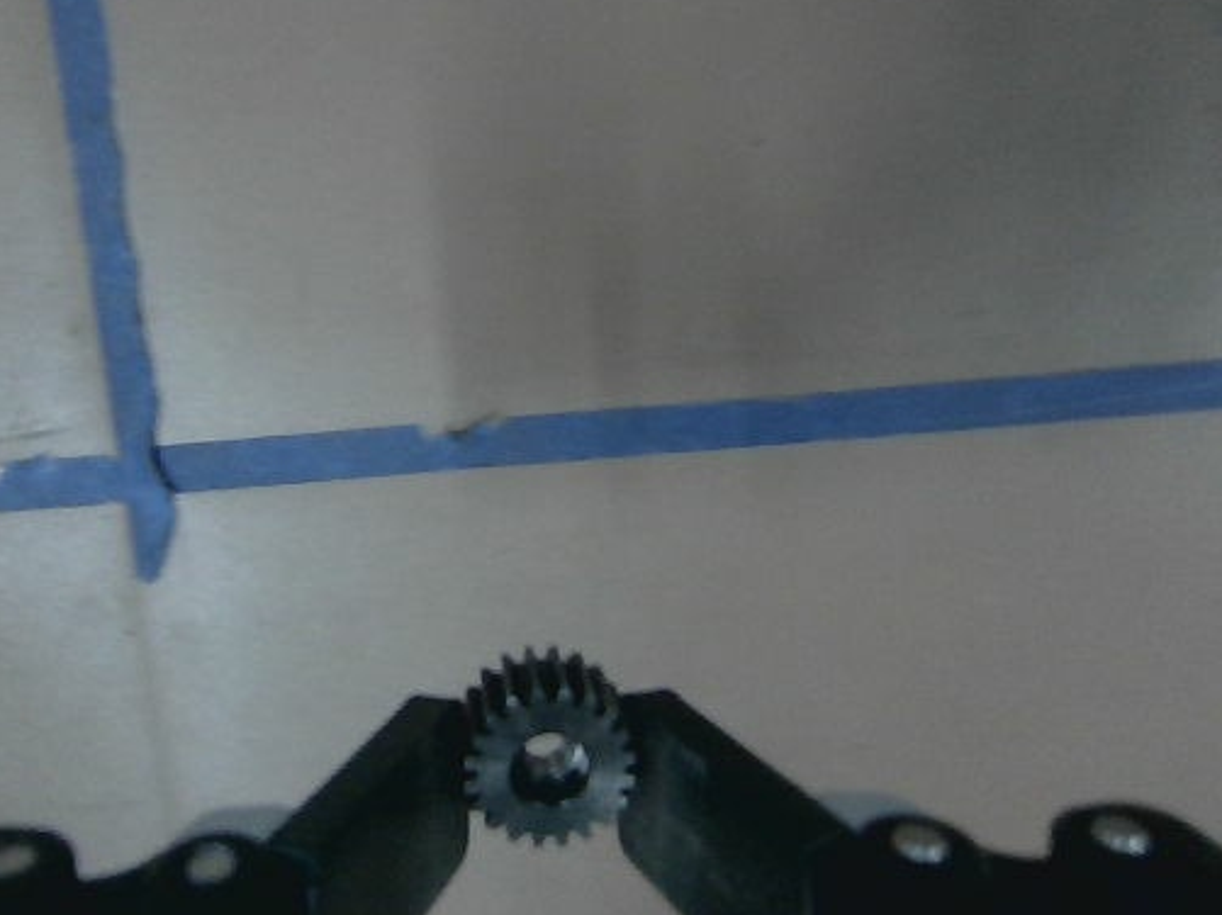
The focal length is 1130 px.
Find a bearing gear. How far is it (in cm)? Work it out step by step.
Pixel: (548, 770)
Edges: (548, 650), (548, 835)
Span in the image = 835 − 650 = 185 px
Real span ≈ 2.3 cm
Depth = focal length × real span / span in the image = 1130 × 2.3 / 185 = 14.0 cm
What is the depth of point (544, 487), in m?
0.223
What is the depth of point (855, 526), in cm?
22.6
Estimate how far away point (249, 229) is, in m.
0.213
